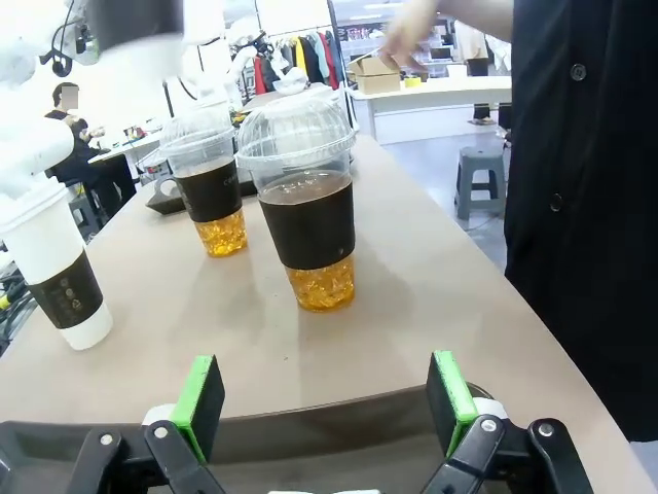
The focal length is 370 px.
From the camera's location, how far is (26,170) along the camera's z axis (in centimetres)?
63.1

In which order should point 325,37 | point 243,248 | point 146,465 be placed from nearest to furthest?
point 146,465 → point 243,248 → point 325,37

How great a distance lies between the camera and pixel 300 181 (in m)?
0.252

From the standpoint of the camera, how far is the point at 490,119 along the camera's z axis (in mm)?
4449

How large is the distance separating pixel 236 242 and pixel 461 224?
2042 mm

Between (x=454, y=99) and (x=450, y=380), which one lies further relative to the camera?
(x=454, y=99)

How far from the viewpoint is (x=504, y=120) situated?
374.1 cm

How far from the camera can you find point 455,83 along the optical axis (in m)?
1.818

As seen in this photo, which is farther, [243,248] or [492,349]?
[243,248]

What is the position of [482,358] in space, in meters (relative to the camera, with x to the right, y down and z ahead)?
(0.111, 0.074, 0.247)

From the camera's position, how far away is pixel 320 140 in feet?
0.805

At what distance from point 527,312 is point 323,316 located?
0.578 ft

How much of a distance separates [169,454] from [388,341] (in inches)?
8.75

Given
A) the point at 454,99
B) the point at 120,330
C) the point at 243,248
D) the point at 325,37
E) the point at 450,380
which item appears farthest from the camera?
the point at 325,37

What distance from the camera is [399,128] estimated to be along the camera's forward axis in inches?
167.31

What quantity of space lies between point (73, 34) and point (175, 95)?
224.8 cm

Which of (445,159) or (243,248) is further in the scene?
(445,159)

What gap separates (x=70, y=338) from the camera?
315mm

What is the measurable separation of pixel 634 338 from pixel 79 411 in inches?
18.56

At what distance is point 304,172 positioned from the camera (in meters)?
0.248

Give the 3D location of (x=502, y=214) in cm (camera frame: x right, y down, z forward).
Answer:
(114.1, -27.9, 227.4)

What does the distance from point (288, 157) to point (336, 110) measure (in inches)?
2.11

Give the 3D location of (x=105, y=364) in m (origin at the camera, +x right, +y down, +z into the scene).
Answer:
(-0.215, 0.103, 0.301)
